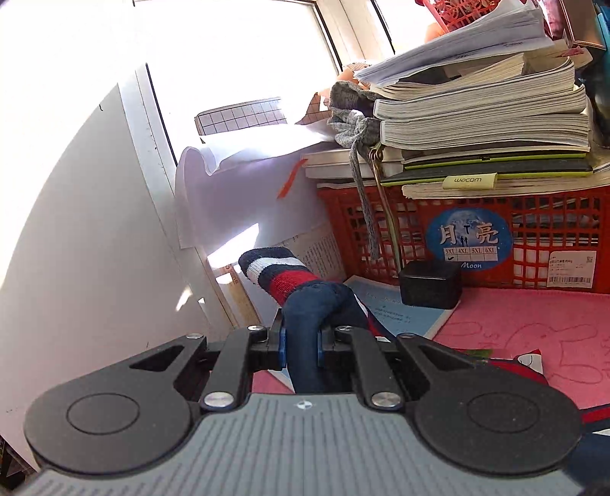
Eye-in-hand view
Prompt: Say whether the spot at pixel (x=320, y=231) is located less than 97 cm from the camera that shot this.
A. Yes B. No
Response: A

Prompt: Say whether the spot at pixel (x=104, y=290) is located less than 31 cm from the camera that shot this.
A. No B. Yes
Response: B

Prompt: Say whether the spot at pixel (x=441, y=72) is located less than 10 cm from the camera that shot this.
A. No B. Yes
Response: A

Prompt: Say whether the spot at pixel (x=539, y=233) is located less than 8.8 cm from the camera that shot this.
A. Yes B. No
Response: B

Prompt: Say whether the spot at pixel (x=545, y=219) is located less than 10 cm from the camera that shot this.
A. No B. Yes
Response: A

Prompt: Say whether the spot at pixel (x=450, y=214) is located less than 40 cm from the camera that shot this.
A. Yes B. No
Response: A

